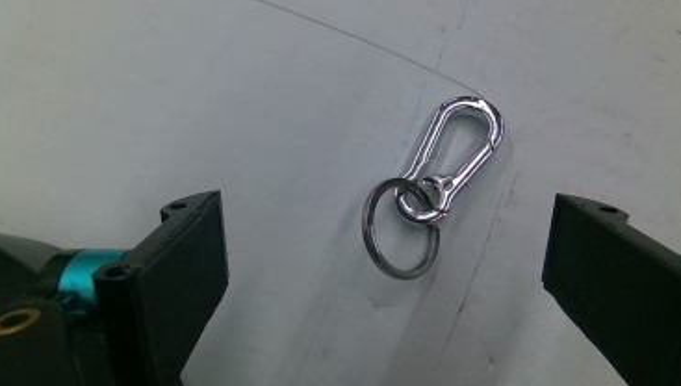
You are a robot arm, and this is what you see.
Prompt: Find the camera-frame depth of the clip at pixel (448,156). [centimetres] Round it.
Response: 13 cm.

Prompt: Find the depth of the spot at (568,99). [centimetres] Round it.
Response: 14 cm.

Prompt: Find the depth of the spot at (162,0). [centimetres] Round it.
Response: 15 cm.

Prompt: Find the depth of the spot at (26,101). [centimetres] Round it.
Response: 14 cm.

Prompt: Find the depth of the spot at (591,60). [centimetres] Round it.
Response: 14 cm.

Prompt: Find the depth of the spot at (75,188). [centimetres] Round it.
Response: 13 cm.

